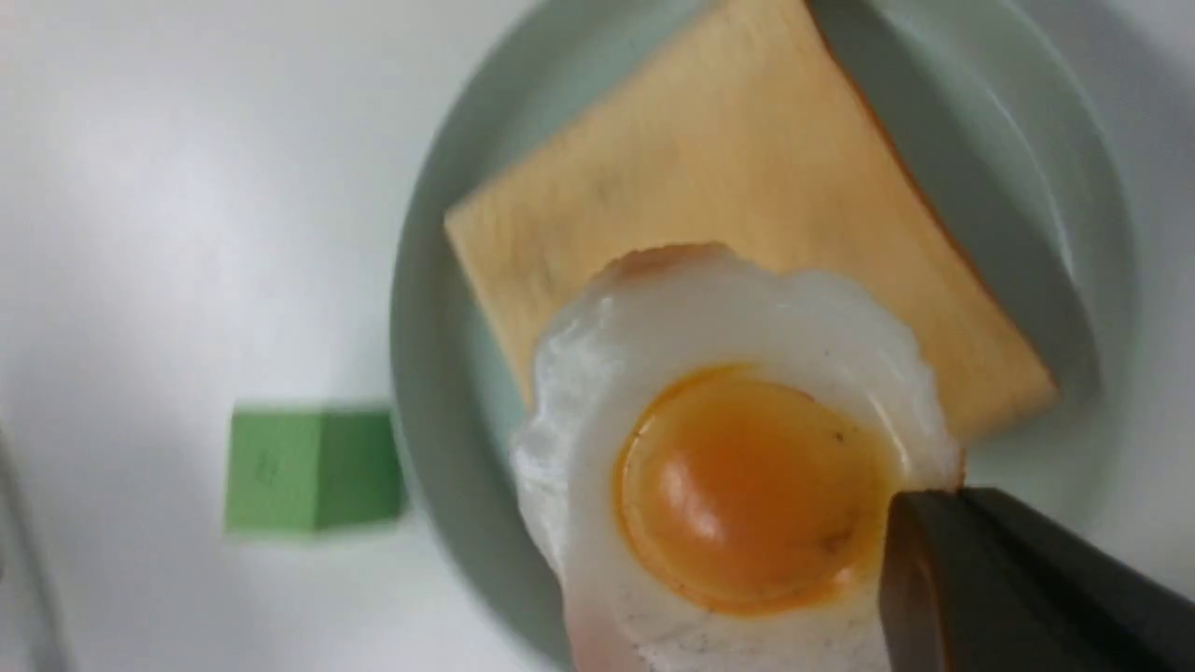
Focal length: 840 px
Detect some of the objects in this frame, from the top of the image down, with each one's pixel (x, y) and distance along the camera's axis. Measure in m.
- light green plate: [984, 115], 0.200 m
- green block: [290, 470], 0.239 m

